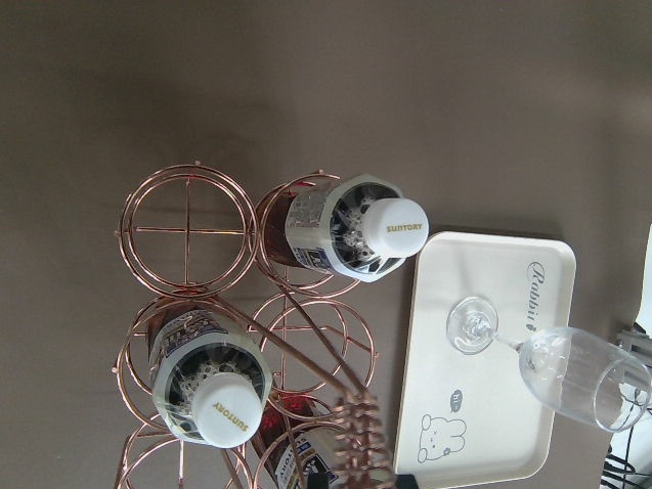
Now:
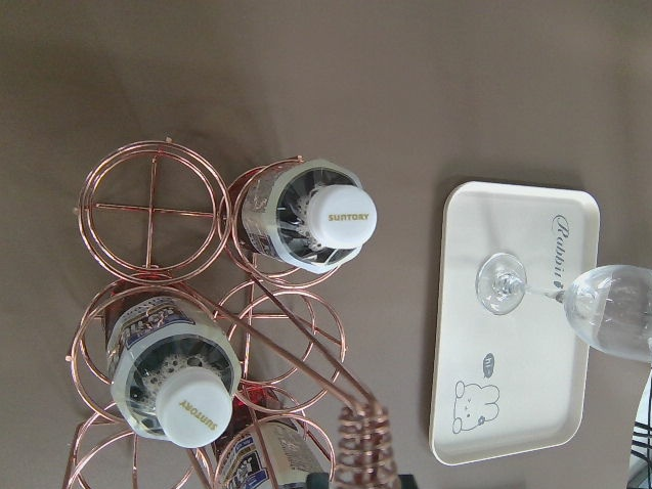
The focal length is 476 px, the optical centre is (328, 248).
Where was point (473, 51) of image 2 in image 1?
[454, 107]
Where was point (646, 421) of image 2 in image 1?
[623, 456]
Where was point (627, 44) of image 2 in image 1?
[616, 97]
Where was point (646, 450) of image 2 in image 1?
[622, 484]
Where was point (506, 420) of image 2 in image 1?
[471, 453]
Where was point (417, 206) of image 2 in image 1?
hidden
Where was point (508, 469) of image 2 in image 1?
out of view
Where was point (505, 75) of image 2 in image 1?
[486, 129]
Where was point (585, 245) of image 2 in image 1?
[561, 290]
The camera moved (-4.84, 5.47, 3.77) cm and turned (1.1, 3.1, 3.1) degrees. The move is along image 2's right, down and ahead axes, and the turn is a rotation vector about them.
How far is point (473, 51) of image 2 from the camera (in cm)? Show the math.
Same point in image 1: (454, 107)
Lens distortion: small
Without the rotation = (454, 107) rotated by (-1.1, -3.1, -3.1) degrees = (419, 113)
Parallax in y = 113 - 51 = 62 px
Pixels from centre = 113 - 248 = -135 px
Depth = (focal length * move down - pixels from centre * move ahead) / parallax = (476 * 5.47 - (-135) * 3.77) / 62 = (2603.72 - (-508.95)) / 62 = 3112.67 / 62 = 50.2 cm
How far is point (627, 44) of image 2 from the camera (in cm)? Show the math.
Same point in image 1: (616, 97)
Lens distortion: small
Without the rotation = (616, 97) rotated by (-1.1, -3.1, -3.1) degrees = (572, 97)
Parallax in x = 572 - 627 = -55 px
Pixels from centre = 572 - 328 = 244 px
Depth = (focal length * move right - pixels from centre * move ahead) / parallax = (476 * (-4.84) - 244 * 3.77) / (-55) = (-2303.84 - 919.88) / (-55) = -3223.72 / (-55) = 58.6 cm
